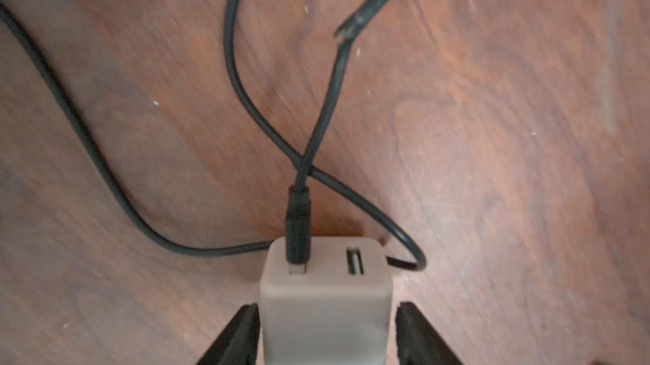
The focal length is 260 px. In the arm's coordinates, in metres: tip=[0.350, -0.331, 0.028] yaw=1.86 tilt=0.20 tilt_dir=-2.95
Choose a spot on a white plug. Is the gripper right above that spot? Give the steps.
White plug: at (324, 308)
Spot straight below the gripper: (330, 310)
Gap right in the image ≈ -0.003 m
Gap up in the image ≈ 0.012 m
Image right, in the arm's axes = (cos(yaw), sin(yaw)) = (cos(1.86), sin(1.86)) = (-0.285, 0.958)
Image up, in the arm's axes = (-sin(yaw), cos(yaw)) = (-0.958, -0.285)
Move = gap right * image right + gap up * image up = -0.003 * (-0.285, 0.958) + 0.012 * (-0.958, -0.285) = (-0.011, -0.006) m
Target = tip + move = (0.350, -0.331) + (-0.011, -0.006) = (0.339, -0.337) m
Length of the move = sqrt((-0.011)^2 + (-0.006)^2) = 0.013 m
Lined up (within 0.02 m)? 0.013 < 0.02, so yes
